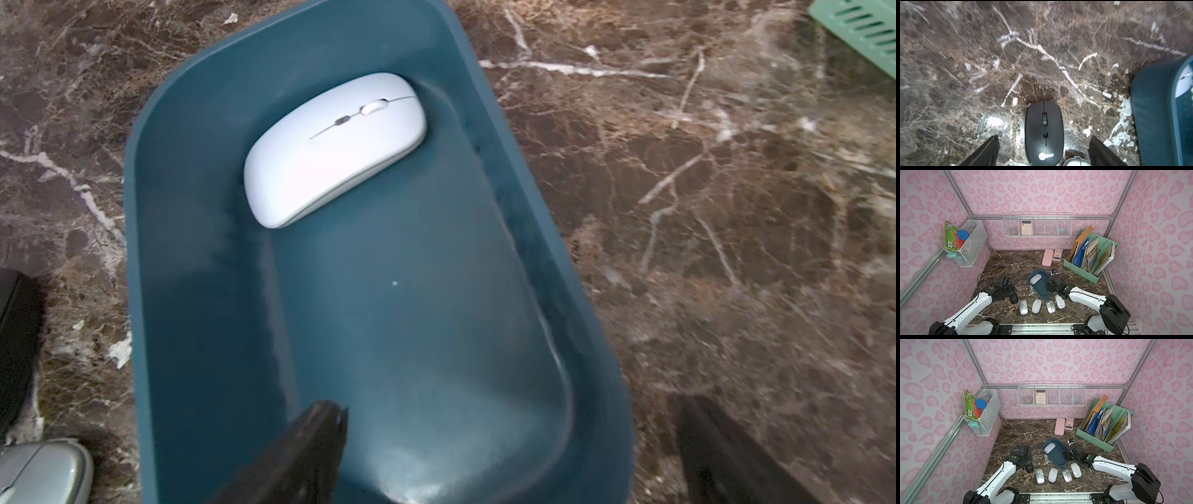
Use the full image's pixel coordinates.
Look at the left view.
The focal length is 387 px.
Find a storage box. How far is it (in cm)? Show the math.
Location: (140, 274)
Edge pixels: (128, 281), (569, 258)
Span in pixels = √((569 - 128)² + (281 - 258)²) = 442 px
Actual span ≈ 18.0 cm
Depth = focal length × actual span / span in pixels = 387 × 18.0 / 442 = 15.8 cm
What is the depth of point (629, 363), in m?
0.19
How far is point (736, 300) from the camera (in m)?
0.19
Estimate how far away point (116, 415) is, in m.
0.21
